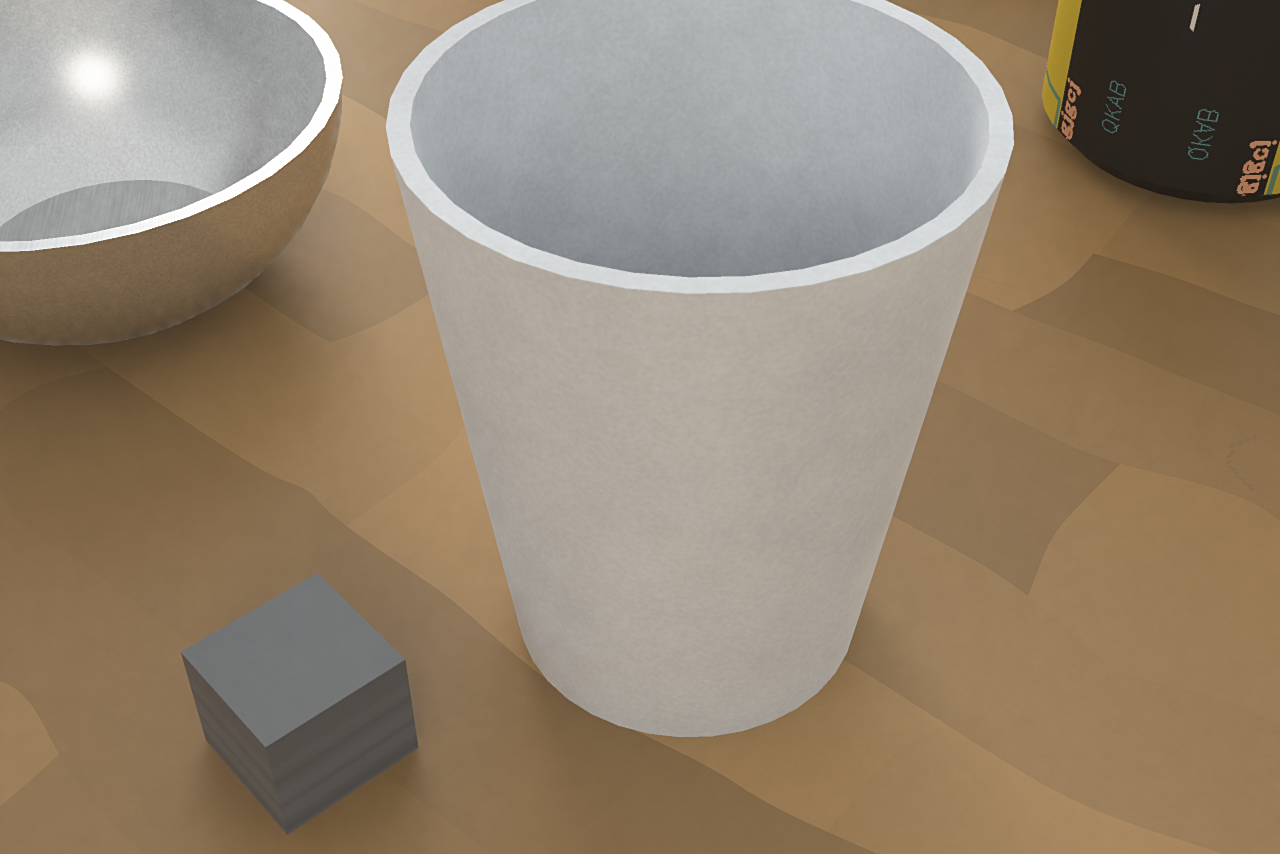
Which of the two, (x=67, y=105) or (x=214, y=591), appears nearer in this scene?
(x=214, y=591)

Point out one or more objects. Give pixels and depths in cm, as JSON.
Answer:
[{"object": "block", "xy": [302, 701], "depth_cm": 22.9}]

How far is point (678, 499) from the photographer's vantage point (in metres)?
0.206

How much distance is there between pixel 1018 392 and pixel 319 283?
0.469ft

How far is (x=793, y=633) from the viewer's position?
9.25 inches

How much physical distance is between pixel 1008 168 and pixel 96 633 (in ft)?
0.725

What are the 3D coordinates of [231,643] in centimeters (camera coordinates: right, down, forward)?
(-5.9, 3.1, 23.7)

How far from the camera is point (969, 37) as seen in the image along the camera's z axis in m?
0.415

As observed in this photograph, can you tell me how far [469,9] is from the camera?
1.402 feet

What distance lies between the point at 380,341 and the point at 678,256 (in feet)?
0.278

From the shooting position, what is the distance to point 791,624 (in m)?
0.233

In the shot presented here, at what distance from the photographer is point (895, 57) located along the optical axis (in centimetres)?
22.9

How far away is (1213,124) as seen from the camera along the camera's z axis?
340 mm

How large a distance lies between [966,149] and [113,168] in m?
0.215

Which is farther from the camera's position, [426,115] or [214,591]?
[214,591]

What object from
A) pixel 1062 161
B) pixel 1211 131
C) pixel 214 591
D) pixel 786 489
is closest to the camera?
pixel 786 489

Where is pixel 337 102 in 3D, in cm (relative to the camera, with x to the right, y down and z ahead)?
(-5.8, -6.2, 31.1)

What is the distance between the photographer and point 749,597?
0.224 m
